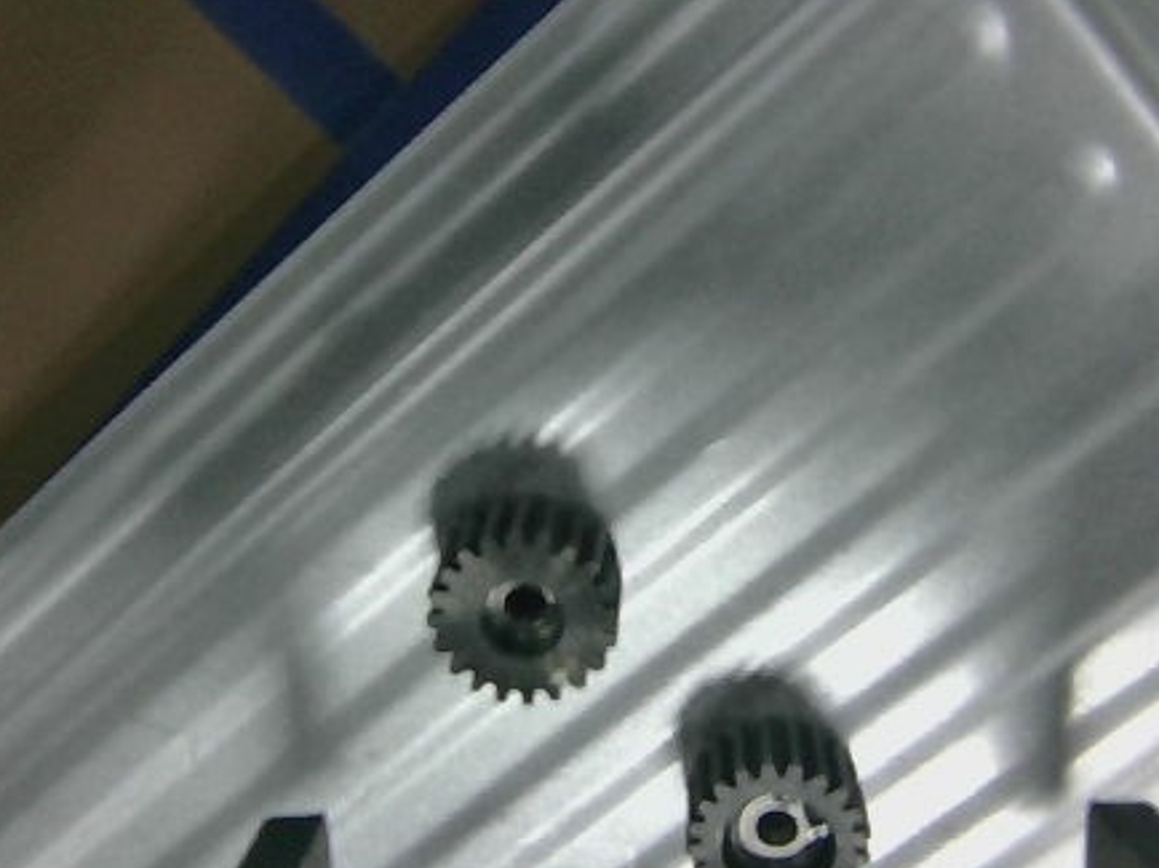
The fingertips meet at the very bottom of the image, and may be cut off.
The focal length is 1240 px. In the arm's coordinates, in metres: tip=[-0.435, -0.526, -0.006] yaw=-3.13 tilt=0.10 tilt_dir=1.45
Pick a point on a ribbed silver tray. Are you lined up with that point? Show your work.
Ribbed silver tray: at (1032, 284)
Where the gripper would land: (700, 837)
Error right in the picture ≈ 0.037 m
Error up in the picture ≈ 0.072 m
Picture right, in the arm's axes = (cos(yaw), sin(yaw)) = (cos(-3.13), sin(-3.13)) = (-1.000, -0.012)
Picture up, in the arm's axes = (-sin(yaw), cos(yaw)) = (0.012, -1.000)
Move = error right × picture right + error up × picture up = 0.037 × (-1.000, -0.012) + 0.072 × (0.012, -1.000) = (-0.036, -0.072) m
Target = tip + move = (-0.435, -0.526) + (-0.036, -0.072) = (-0.471, -0.598) m
Distance to move = √((-0.036)² + (-0.072)²) = 0.080 m
Lined up (within 0.02 m)? 0.080 ≥ 0.02, so no
